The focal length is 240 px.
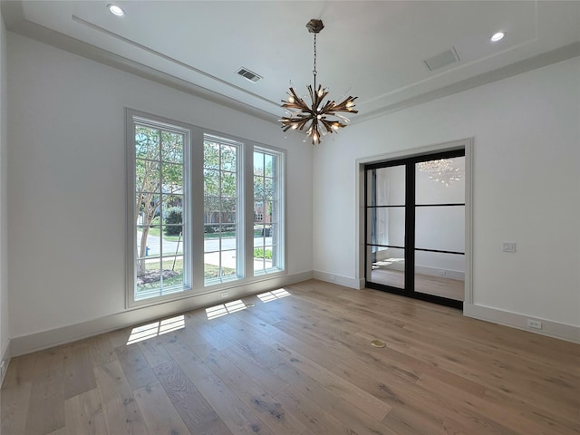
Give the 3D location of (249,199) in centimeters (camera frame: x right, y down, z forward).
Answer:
(-75, -33, 445)

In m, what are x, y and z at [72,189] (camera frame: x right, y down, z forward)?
(-2.49, -0.32, 2.76)

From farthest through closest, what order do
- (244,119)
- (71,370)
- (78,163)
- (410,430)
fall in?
(244,119), (78,163), (71,370), (410,430)

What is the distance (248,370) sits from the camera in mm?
2273

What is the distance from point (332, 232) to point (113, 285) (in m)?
3.88

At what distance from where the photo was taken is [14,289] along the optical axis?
2453 millimetres

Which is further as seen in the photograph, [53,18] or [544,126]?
[544,126]

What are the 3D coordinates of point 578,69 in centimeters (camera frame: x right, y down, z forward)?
(331, -170, 275)

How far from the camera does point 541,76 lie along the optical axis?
298 centimetres

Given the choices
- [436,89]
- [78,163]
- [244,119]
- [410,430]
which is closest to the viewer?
[410,430]

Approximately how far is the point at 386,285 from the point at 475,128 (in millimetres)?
2962

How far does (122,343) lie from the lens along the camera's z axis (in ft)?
8.98

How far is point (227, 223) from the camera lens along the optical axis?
167 inches

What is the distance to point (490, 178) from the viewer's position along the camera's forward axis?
3340 mm

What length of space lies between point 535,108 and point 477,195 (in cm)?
121

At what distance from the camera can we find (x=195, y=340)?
282 cm

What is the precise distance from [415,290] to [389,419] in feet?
9.59

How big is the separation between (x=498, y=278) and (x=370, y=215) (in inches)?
86.3

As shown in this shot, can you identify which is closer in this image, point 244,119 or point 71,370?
point 71,370

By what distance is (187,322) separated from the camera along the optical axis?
3301mm

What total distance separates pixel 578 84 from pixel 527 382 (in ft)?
10.8

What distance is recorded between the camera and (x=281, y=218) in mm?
5047

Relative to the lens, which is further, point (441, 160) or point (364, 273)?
point (364, 273)
